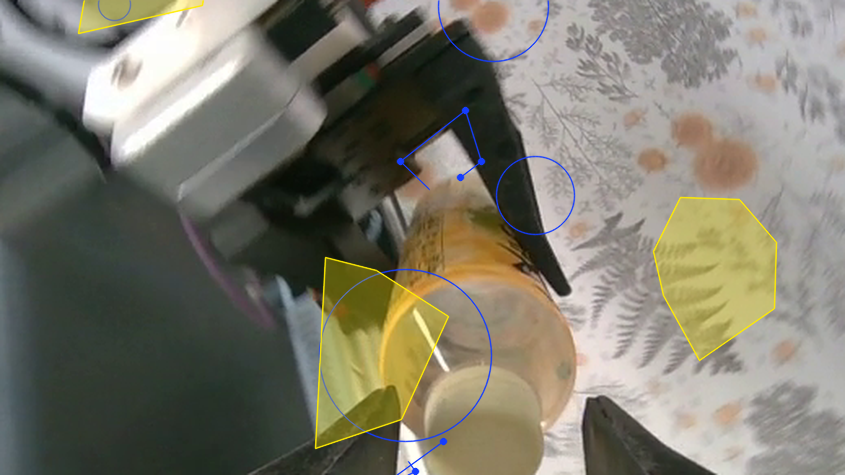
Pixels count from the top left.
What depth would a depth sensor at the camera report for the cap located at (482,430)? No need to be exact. 0.15 m
